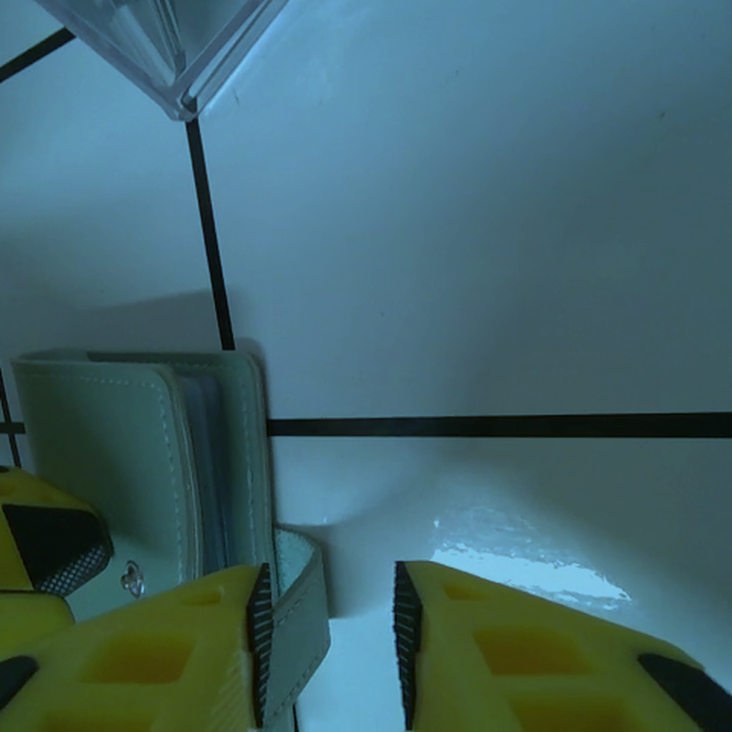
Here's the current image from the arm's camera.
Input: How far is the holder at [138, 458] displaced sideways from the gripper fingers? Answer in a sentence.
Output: Lining my fingers up with the holder at [138, 458] takes a sideways move of 42 mm to the left.
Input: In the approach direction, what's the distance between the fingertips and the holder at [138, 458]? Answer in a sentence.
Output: Measured along the approach axis, the fingertips are short of the holder at [138, 458] by 41 mm.
